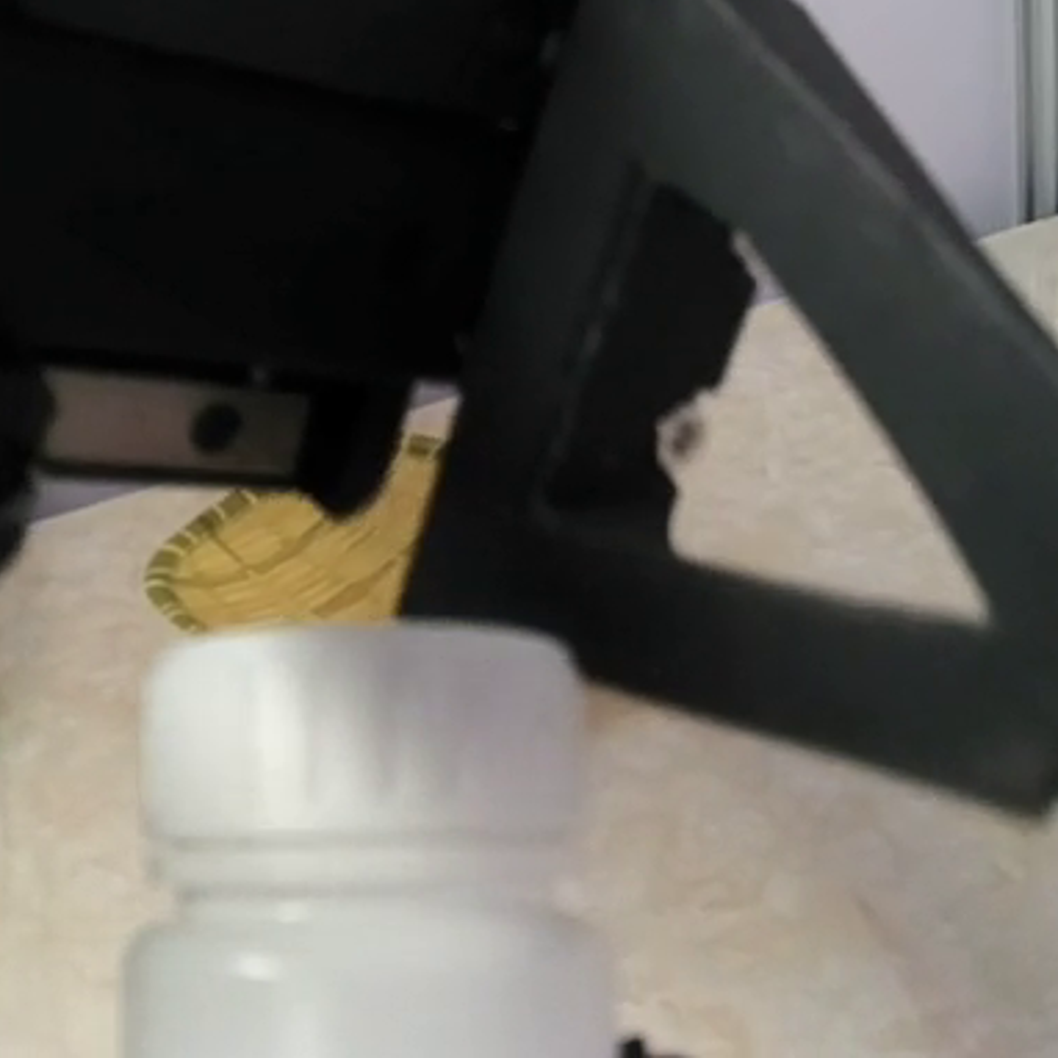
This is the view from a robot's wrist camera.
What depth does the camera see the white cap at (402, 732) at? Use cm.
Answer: 8.0 cm
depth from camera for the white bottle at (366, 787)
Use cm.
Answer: 7.8 cm
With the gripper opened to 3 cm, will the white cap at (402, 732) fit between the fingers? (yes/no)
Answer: yes
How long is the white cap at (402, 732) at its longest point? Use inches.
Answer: 1.1 in
